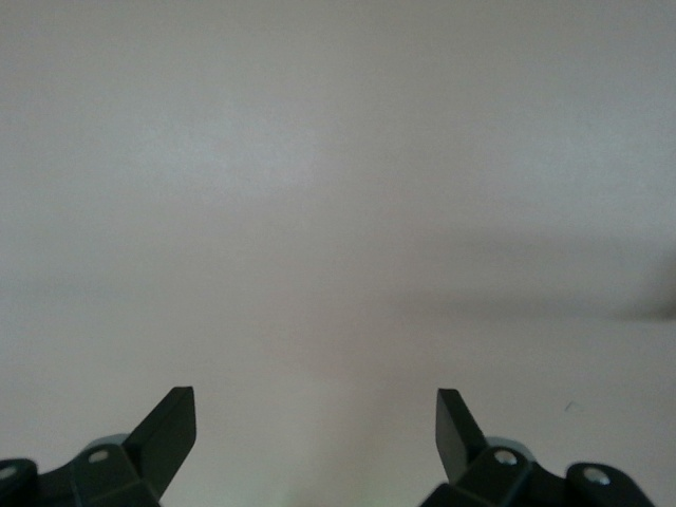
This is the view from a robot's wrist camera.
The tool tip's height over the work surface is 0.450 meters.
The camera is 0.601 meters above the work surface.
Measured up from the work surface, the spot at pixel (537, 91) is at 0.000 meters.
